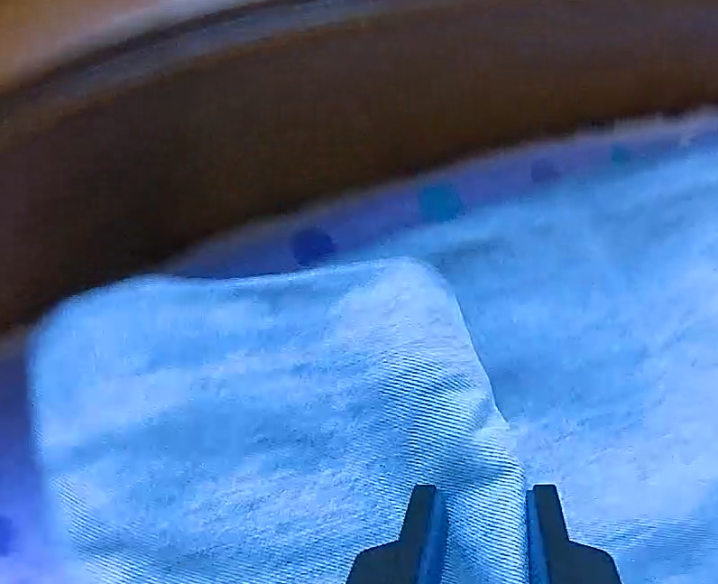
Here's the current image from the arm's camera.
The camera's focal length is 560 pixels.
How far back is pixel (77, 251) relative to pixel (193, 572), as seen by the camera? I need it in centimeters. -> The extra depth of pixel (77, 251) over pixel (193, 572) is 3.4 cm.
I'm trying to figure out if pixel (345, 297) or pixel (398, 498) is closer to the camera. Which? -> Of pixel (345, 297) and pixel (398, 498), the shallower in depth is pixel (398, 498).
Between pixel (179, 39) and pixel (450, 34), which is further from where the shot was taken? -> As for pixel (450, 34) and pixel (179, 39), the farther away is pixel (450, 34).
Distance of pixel (557, 283) from the lens? I need it in centimeters. -> The distance between the lens and pixel (557, 283) is 17.0 cm.
